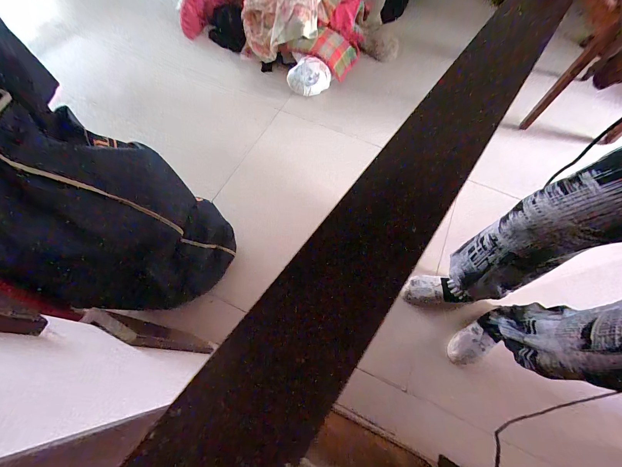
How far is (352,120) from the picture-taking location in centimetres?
140.9

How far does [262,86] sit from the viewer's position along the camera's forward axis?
1192mm

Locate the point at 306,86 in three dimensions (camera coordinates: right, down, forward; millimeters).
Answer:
(-17, -609, 1123)

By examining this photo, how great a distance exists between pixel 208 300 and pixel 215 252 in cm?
20.2

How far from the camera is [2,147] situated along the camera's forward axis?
44.6cm

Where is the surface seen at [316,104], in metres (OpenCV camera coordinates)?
(0.025, -0.574, 1.206)

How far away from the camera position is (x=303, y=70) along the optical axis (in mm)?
1096

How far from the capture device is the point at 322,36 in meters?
1.085

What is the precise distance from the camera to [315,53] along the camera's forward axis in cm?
109.9

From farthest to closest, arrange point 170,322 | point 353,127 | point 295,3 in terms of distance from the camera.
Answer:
point 353,127
point 295,3
point 170,322

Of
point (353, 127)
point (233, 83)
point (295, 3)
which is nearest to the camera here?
point (295, 3)

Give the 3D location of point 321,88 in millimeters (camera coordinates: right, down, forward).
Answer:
(45, -623, 1162)

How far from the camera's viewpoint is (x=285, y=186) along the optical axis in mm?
1335

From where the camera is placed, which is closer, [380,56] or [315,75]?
[315,75]

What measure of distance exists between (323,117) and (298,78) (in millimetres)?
225

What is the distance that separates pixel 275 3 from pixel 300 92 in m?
0.395

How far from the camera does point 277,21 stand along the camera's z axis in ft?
3.714

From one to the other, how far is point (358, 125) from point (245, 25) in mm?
722

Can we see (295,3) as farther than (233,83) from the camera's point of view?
No

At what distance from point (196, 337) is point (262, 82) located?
1046mm

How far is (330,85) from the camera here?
119.4cm

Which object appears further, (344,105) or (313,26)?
(344,105)

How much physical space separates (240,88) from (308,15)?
0.403 meters
